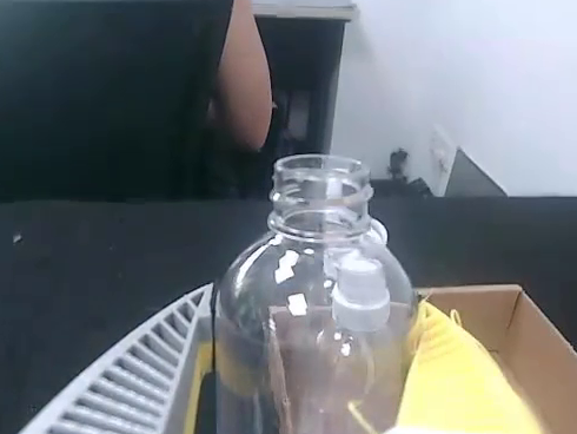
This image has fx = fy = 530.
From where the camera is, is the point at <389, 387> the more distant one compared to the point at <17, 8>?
Nope
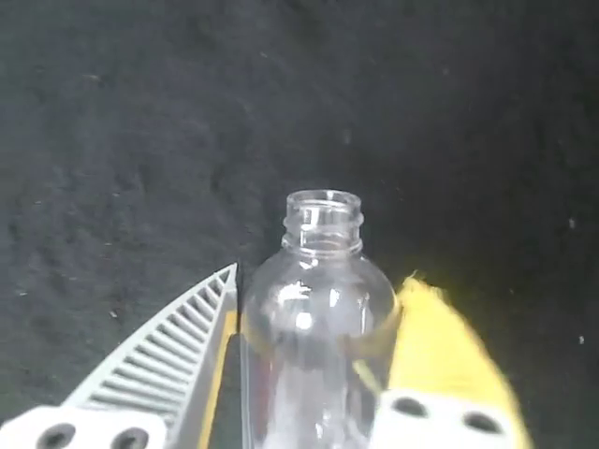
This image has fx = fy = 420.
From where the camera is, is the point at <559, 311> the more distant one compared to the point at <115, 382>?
Yep
